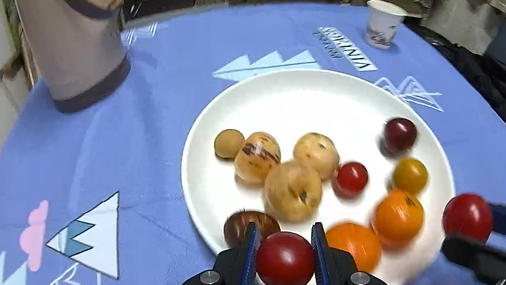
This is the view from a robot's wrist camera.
### Ignoring horizontal offset, is the small red tomato at (351, 177) down or up from the dark red tomato at (285, 258) in the frame?
up

### To get to the paper cup, must the dark red tomato at (285, 258) move right or left in the picture?
right

### Which way, up or down in the image, would the white plate at (287, 104) have to slide to end up at the dark red tomato at (285, 258)?
down

